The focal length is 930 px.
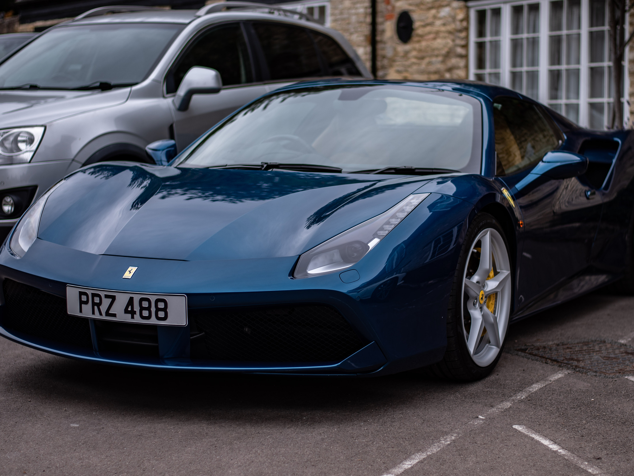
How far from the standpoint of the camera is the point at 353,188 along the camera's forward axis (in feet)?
12.8

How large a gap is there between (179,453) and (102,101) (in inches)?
142

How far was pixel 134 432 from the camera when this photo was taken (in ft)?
10.9

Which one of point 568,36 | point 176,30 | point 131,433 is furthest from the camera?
point 568,36

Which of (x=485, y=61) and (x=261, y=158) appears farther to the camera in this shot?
(x=485, y=61)

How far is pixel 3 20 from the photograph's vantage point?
2428cm

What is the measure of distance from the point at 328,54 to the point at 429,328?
5011 millimetres

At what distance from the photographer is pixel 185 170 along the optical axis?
4465 millimetres

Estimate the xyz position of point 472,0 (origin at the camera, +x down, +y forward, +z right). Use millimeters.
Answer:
(-3281, 12824, 2154)

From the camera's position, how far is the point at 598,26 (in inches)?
448

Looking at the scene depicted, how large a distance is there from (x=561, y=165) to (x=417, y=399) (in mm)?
1627

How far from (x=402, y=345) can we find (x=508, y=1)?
9.86 meters

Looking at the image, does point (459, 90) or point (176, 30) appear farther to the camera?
point (176, 30)

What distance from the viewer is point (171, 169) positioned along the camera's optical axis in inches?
178

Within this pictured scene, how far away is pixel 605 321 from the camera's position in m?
5.41

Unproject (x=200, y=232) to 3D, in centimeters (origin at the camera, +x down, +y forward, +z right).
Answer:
(-2, 364, -45)

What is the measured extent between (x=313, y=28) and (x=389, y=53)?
6183 mm

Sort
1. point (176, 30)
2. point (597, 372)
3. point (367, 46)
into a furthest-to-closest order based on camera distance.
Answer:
point (367, 46), point (176, 30), point (597, 372)

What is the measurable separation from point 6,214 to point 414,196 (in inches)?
112

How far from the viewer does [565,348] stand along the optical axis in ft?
15.4

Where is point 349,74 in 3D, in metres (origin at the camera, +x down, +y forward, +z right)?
(-1.47, 8.37, 0.29)

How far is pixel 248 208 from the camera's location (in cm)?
378

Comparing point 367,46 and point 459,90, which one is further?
point 367,46
